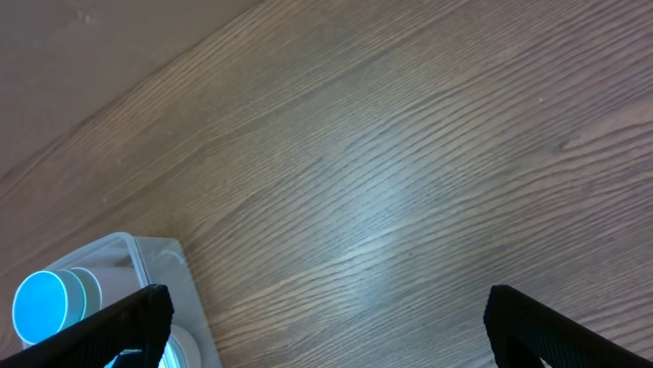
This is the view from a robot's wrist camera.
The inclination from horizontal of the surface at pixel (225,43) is 0°.
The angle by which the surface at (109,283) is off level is 81°.
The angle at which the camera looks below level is 74°.
